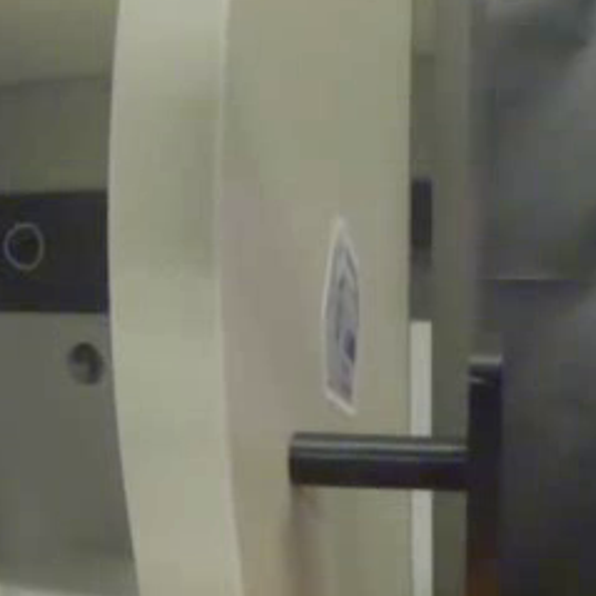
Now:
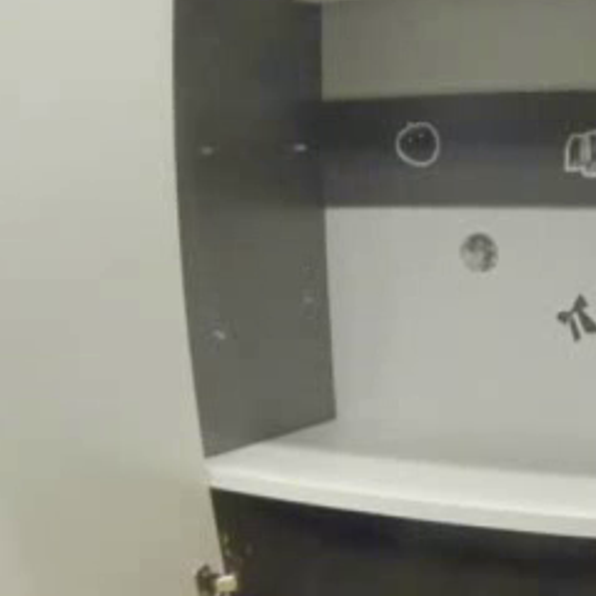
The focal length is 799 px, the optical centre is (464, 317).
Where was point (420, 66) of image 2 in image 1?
[40, 159]
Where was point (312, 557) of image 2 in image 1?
out of view
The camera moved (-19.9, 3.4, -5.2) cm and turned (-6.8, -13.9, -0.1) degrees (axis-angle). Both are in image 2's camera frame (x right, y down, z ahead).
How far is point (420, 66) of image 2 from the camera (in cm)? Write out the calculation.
In image 1: (40, 159)
Lens distortion: too large to triangulate
Estimated depth ≈ 77.9 cm
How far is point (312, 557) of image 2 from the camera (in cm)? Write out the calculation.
In image 1: out of view, so can't triangulate
Estimated depth ≈ 76.7 cm
